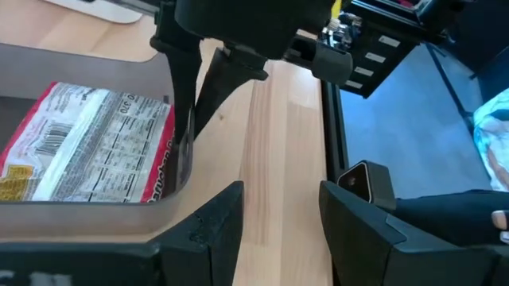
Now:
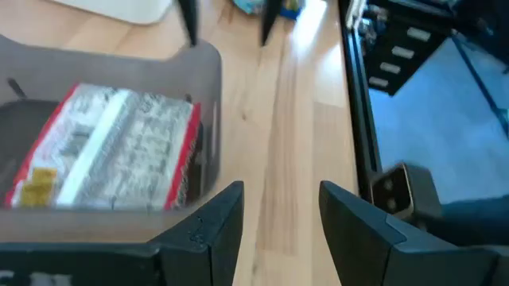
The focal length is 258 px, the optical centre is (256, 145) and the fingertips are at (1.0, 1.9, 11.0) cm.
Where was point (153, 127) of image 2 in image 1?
[131, 126]
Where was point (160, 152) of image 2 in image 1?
[137, 151]
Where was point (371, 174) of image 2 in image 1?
[338, 172]
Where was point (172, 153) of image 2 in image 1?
[149, 152]
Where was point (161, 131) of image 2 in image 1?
[139, 130]
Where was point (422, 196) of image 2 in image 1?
[380, 191]
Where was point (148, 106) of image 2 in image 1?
[126, 106]
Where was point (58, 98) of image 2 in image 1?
[34, 96]
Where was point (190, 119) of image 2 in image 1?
[167, 119]
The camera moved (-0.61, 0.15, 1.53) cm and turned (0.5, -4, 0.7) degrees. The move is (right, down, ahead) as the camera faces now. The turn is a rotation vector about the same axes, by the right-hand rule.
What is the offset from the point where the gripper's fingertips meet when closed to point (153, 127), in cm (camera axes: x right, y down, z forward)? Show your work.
In image 1: (131, 126)
Lens distortion: small
With the camera's turn undone = (131, 126) rotated by (-0.5, 4, -0.7) degrees = (152, 130)
Parallax in y = 130 - 127 = 3 px, too small to triangulate
Depth ~ 19.9 cm
Right of the camera = (x - centre x) * depth / focal length = (153 - 256) * 19.9 / 258 = -7.9 cm
Down from the camera = (y - centre y) * depth / focal length = (127 - 145) * 19.9 / 258 = -1.4 cm
Offset = (right, down, depth) - fingertips = (-7.9, -1.4, 19.9) - (1.0, 1.9, 11.0) = (-8.9, -3.3, 8.9) cm
Between the fingers? no
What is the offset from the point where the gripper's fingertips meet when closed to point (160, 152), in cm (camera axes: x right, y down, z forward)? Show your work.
In image 1: (137, 151)
Lens distortion: small
With the camera's turn undone = (137, 151) rotated by (-0.5, 4, -0.7) degrees = (158, 154)
Parallax in x = 158 - 160 = -2 px, too small to triangulate
Depth ~ 19.0 cm
Right of the camera = (x - centre x) * depth / focal length = (160 - 256) * 19.0 / 258 = -7.1 cm
Down from the camera = (y - centre y) * depth / focal length = (152 - 145) * 19.0 / 258 = 0.5 cm
Offset = (right, down, depth) - fingertips = (-7.1, 0.5, 19.0) - (1.0, 1.9, 11.0) = (-8.1, -1.4, 8.0) cm
Between the fingers? no
